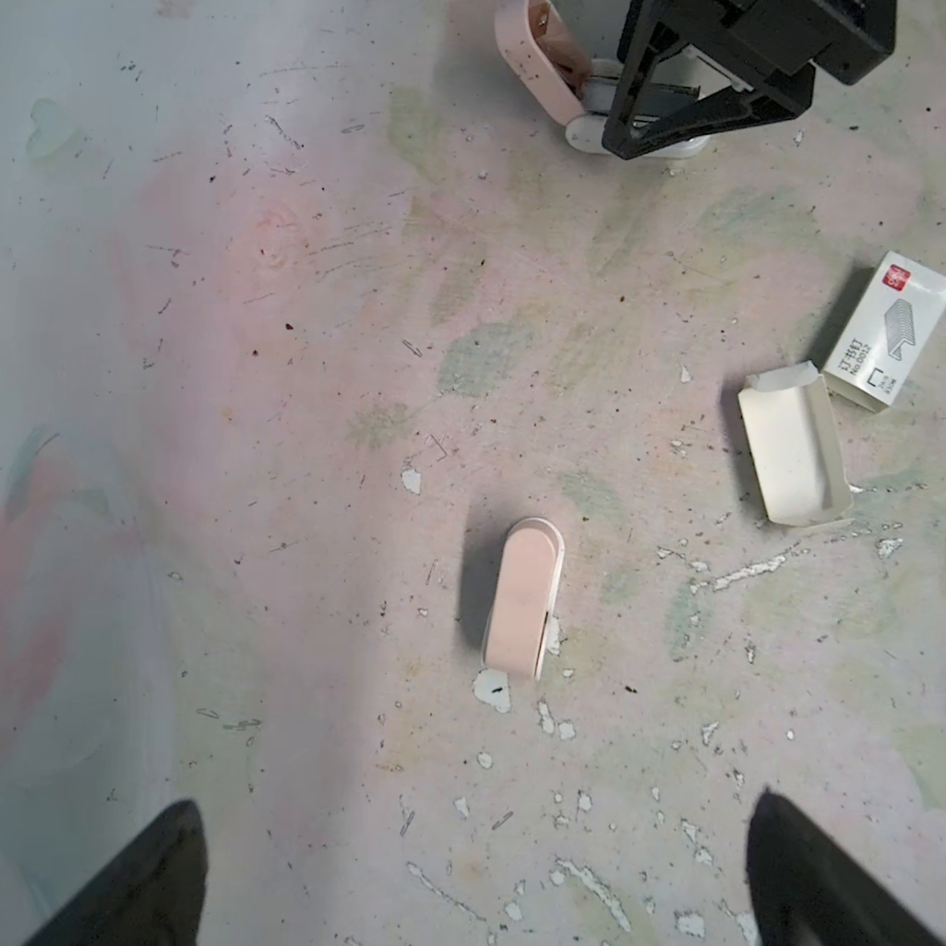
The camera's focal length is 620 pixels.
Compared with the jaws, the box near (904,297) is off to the right.
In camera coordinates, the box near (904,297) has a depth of 26 cm.
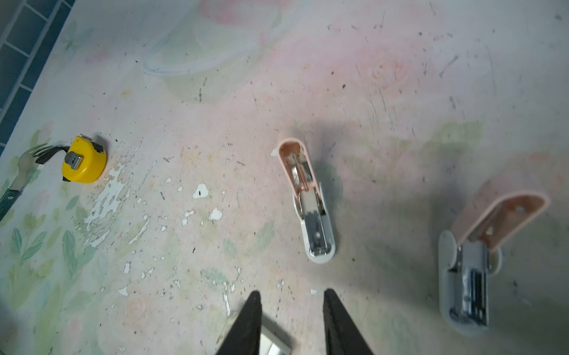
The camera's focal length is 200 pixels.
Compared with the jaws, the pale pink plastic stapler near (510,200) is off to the right.
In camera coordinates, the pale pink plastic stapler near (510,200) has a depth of 11 cm.
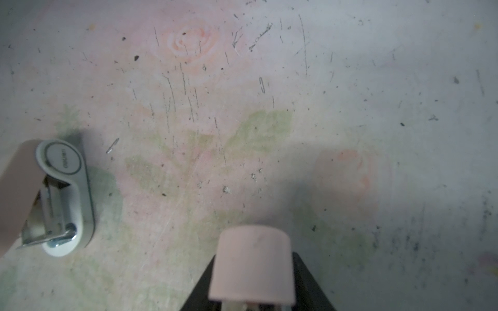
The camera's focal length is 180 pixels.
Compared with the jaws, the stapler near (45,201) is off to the left.
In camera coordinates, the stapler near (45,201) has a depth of 10 cm.
